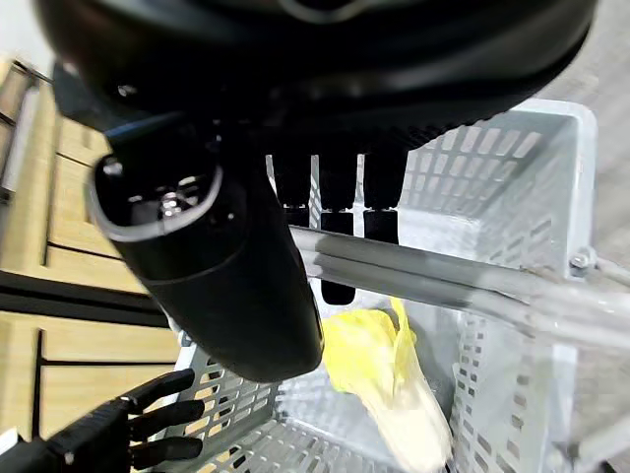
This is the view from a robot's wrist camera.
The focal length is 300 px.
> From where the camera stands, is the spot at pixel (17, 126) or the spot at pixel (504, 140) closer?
the spot at pixel (504, 140)
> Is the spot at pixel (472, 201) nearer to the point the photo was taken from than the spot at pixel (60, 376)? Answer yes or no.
yes
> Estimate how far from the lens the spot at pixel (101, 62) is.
4.0 centimeters
